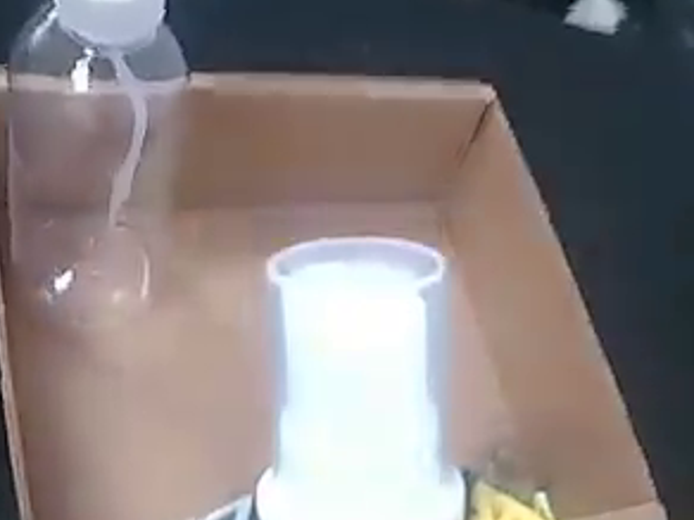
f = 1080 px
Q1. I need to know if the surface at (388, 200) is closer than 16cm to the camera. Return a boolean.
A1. False

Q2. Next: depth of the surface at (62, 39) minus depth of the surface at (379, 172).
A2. -12.3cm

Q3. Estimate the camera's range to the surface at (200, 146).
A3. 34.9cm

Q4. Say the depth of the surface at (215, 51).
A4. 41.5cm

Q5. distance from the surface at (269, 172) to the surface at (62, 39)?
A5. 11.5cm

